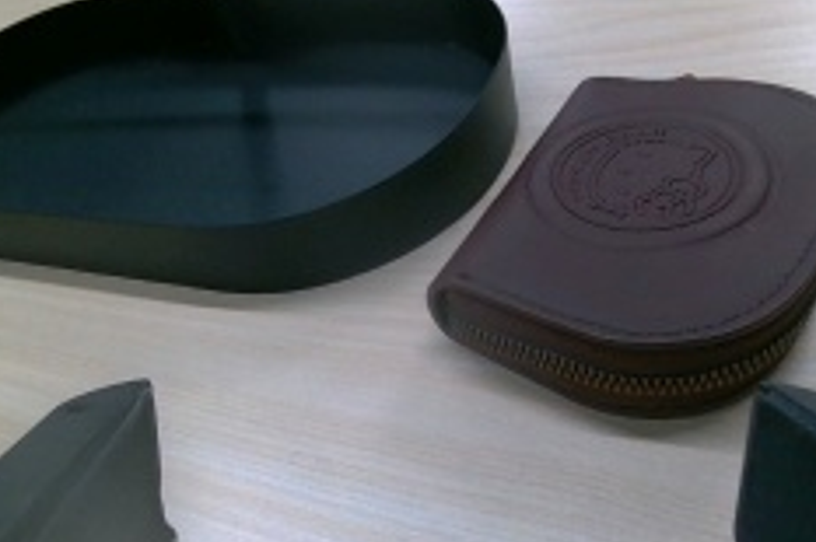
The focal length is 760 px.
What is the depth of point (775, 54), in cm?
26.0
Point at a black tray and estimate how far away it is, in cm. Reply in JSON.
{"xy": [218, 138], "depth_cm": 31.7}
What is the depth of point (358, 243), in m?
0.237
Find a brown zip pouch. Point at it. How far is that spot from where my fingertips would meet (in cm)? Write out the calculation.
Where the fingertips would meet: at (440, 417), depth ≈ 11.2 cm
Brown zip pouch: at (632, 277), depth ≈ 17.9 cm
Ahead = object depth − fingertip depth = 17.9 − 11.2 = 6.7 cm
Right of the fingertips ≈ 5.0 cm
Down from the fingertips ≈ -2.9 cm
Total distance = √(ahead² + right² + down²) = √(6.7² + 5.0² + (-2.9)²) = 8.8 cm
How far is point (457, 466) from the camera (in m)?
0.190
